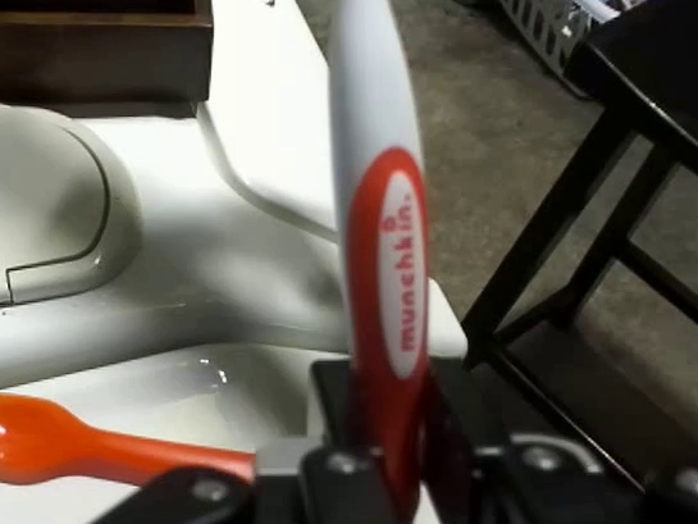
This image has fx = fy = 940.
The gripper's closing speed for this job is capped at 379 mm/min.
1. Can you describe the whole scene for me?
A gripper holds up a white and red utensil with a brand name on its handle, above a glossy white plastic surface with molded curves. An orange-red spoon-like utensil lies in a recess at the lower left, and a dark wooden box sits at the upper left. On the right, a dark stool stands on a bare floor, with part of a light-colored basket behind it.
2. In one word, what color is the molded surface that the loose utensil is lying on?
White
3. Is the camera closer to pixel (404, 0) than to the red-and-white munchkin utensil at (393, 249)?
No.
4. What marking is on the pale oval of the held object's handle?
The word "munchkin" in red
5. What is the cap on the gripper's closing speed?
The closing speed is capped at 379 mm/min.
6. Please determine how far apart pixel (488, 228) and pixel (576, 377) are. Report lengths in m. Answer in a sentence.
Pixel (576, 377) lies at a distance from pixel (488, 228) of about 0.36 meters.
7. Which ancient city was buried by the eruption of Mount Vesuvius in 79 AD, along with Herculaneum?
Pompeii
